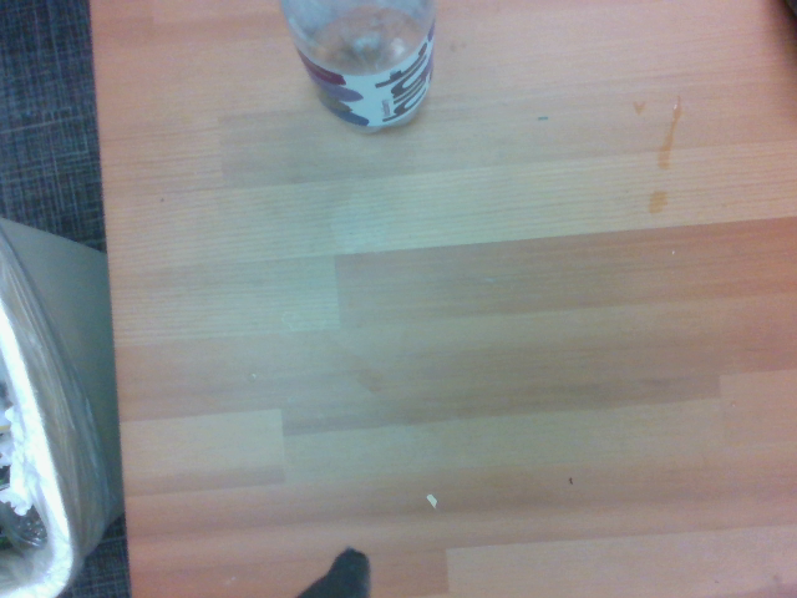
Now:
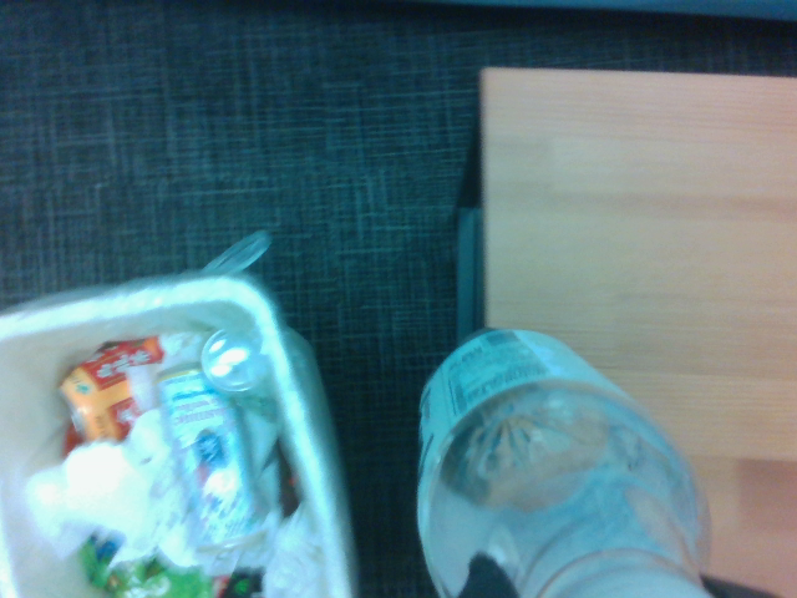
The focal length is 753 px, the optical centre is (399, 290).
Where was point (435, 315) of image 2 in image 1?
hidden
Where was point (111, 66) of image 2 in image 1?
out of view
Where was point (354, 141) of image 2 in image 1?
hidden
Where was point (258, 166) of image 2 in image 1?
[47, 97]
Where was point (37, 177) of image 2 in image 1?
out of view
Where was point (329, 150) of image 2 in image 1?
hidden
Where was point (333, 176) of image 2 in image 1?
hidden
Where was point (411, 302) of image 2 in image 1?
hidden
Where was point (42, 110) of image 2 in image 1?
out of view
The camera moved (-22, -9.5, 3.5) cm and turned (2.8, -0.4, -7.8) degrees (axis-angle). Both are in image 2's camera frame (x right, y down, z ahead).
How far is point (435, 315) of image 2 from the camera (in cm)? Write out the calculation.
In image 1: hidden, so can't triangulate
Estimated depth ≈ 89.2 cm
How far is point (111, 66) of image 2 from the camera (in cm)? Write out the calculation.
In image 1: out of view, so can't triangulate
Estimated depth ≈ 92.8 cm
